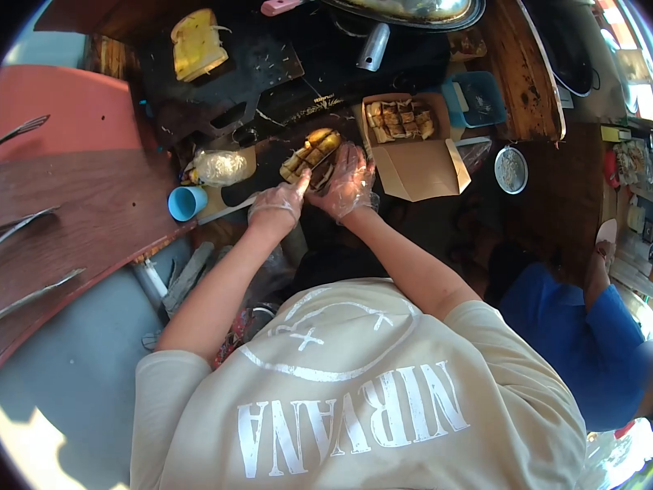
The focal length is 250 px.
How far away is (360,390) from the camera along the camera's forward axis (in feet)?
0.618

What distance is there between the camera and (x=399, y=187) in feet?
1.418

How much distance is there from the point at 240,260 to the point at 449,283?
0.323 meters

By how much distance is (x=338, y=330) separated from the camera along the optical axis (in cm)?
26.7

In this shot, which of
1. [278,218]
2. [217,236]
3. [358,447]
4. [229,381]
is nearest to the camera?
[358,447]

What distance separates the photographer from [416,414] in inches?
6.26

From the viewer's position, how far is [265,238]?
0.414 meters

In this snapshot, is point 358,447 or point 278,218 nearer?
point 358,447

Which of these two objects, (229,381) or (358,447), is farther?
(229,381)

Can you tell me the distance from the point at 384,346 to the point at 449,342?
7.4cm

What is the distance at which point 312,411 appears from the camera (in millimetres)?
184

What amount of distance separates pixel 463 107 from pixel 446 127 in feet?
0.292

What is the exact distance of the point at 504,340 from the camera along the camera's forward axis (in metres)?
0.214

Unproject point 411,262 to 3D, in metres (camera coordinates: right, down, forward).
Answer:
(0.134, 0.027, 0.380)

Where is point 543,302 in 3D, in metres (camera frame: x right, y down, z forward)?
(0.700, 0.181, 0.569)

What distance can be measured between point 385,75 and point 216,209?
1.617 ft

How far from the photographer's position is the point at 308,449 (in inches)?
5.91

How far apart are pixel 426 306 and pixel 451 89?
1.449 ft

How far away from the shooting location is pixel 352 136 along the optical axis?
518mm

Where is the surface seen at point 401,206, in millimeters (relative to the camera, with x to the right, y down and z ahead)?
(377, -193, 1221)

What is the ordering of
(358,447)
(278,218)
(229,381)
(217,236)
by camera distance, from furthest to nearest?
(217,236), (278,218), (229,381), (358,447)

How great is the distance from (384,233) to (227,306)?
0.941 feet
